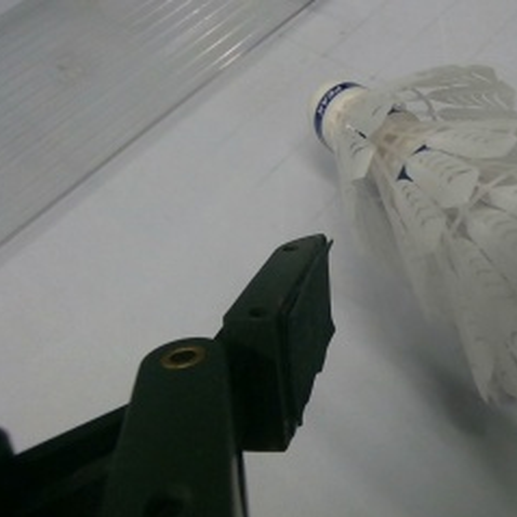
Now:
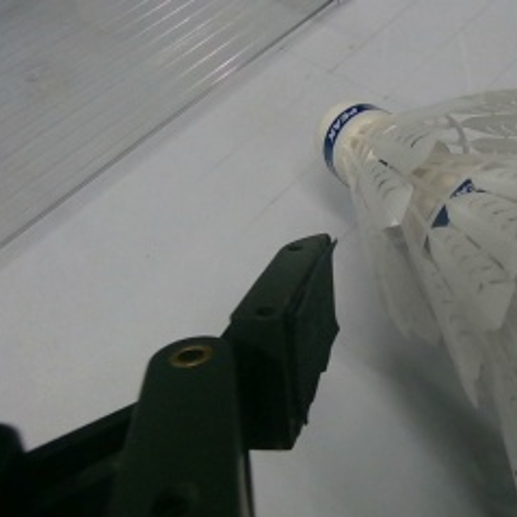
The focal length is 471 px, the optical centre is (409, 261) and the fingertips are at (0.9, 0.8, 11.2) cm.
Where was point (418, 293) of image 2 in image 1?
[388, 236]
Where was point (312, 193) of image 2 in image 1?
[307, 162]
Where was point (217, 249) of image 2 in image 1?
[226, 212]
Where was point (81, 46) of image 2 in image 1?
[103, 37]
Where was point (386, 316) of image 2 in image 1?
[363, 256]
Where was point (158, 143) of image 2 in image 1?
[174, 122]
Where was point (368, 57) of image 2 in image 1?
[358, 41]
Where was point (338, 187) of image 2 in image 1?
[328, 155]
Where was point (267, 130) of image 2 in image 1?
[268, 109]
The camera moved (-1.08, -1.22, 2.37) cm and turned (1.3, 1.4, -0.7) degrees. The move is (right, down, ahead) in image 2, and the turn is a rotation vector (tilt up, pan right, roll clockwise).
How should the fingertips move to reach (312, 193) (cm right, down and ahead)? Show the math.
In image 1: (307, 162)
Lens distortion: small
With the camera's turn undone = (307, 162) rotated by (-1.3, -1.4, 0.7) degrees = (297, 171)
Shift in y = 171 - 193 = -22 px
Pixels from centre = 171 - 261 = -90 px
Depth = (focal length * move down - pixels from centre * move ahead) / shift = (471 * (-1.22) - (-90) * 2.37) / (-22) = (-574.62 - (-213.3)) / (-22) = -361.32 / (-22) = 16.4 cm
Right of the camera = (x - centre x) * depth / focal length = (312 - 409) * 16.4 / 471 = -3.4 cm
Down from the camera = (y - centre y) * depth / focal length = (193 - 261) * 16.4 / 471 = -2.4 cm
Offset = (right, down, depth) - fingertips = (-3.4, -2.4, 16.4) - (0.9, 0.8, 11.2) = (-4.3, -3.2, 5.2) cm
Would closing now pinch that exact spot? no
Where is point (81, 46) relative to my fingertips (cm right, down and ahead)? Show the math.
In image 1: (103, 37)
Lens distortion: small
With the camera's turn undone = (103, 37) rotated by (-1.3, -1.4, 0.7) degrees = (92, 43)
Shift in x = 92 - 81 = 11 px
Pixels from centre = 92 - 409 = -317 px
Depth = (focal length * move right - pixels from centre * move ahead) / shift = (471 * (-1.08) - (-317) * 2.37) / 11 = (-508.68 - (-751.29)) / 11 = 242.61 / 11 = 22.1 cm
Right of the camera ≈ -15.6 cm
Down from the camera ≈ -10.2 cm
Offset = (right, down, depth) - fingertips = (-15.6, -10.2, 22.1) - (0.9, 0.8, 11.2) = (-16.5, -11.0, 10.9) cm
Would closing now pinch that exact spot? no
